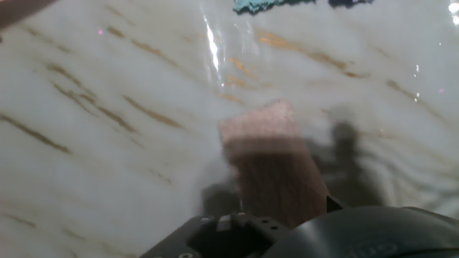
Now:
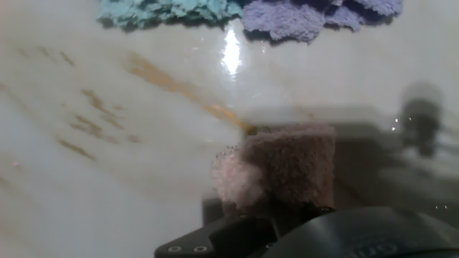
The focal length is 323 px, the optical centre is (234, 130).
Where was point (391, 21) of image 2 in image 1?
out of view
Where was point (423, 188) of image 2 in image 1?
out of view
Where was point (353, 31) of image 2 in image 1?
out of view
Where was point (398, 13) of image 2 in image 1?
out of view
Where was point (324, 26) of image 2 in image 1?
out of view
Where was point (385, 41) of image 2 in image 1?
out of view
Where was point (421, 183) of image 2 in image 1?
out of view
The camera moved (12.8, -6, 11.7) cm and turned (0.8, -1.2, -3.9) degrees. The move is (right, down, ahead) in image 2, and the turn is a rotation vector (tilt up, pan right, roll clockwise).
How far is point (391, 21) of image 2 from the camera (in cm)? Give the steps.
Match in image 1: out of view, so can't triangulate
Depth ≈ 22.3 cm
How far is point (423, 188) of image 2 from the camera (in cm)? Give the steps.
Match in image 1: out of view, so can't triangulate
Depth ≈ 23.5 cm
